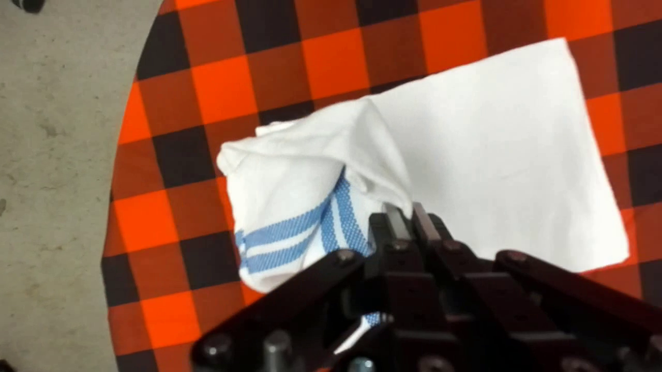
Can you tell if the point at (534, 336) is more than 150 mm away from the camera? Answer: nope
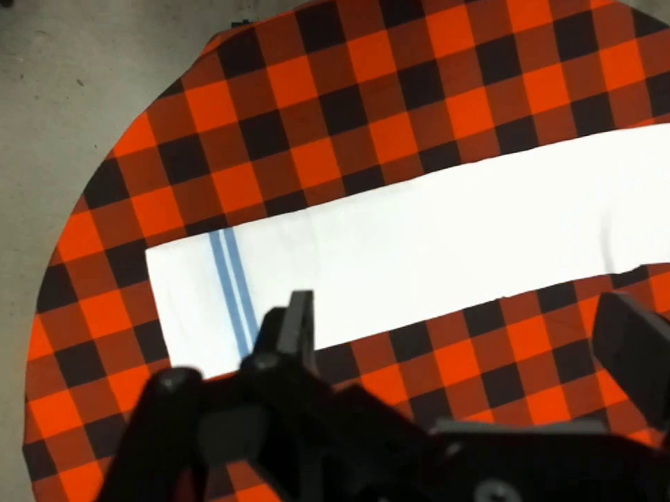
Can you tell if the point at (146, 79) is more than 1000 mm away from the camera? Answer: yep
